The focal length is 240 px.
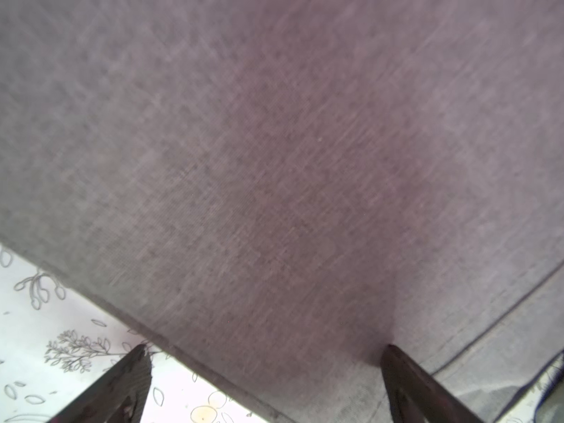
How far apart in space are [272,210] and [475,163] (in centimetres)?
6.9

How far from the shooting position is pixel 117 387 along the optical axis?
2.77 inches

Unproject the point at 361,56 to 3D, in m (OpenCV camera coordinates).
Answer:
(0.022, -0.040, 0.067)

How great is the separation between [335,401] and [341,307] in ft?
0.133

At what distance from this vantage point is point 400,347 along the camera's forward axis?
0.096 metres

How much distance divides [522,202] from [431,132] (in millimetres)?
46

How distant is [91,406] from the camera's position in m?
0.061

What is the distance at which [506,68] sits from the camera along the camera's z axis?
73 millimetres

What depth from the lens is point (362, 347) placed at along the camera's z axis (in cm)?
9.3

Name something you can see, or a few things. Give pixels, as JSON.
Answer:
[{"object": "laptop bag", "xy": [195, 165]}]

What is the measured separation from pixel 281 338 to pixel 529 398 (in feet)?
0.684

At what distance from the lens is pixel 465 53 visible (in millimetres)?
70

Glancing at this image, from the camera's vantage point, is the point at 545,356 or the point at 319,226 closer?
the point at 319,226

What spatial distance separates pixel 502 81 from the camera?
0.074m

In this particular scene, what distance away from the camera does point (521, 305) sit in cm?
10.5

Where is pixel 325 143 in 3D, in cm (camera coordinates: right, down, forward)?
(1.3, -1.9, 7.2)

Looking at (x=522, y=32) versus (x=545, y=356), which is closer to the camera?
(x=522, y=32)

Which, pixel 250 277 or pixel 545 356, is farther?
pixel 545 356
